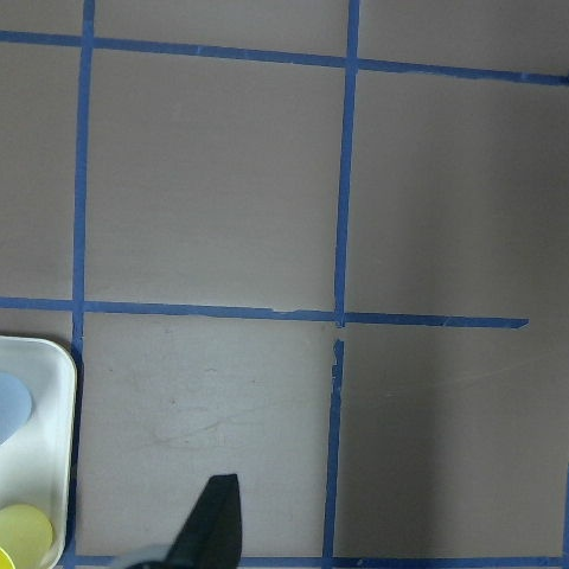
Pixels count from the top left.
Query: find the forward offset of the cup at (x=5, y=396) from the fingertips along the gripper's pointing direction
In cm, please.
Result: 29.2 cm
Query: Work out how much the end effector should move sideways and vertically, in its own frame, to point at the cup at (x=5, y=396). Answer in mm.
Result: left by 315 mm, down by 68 mm
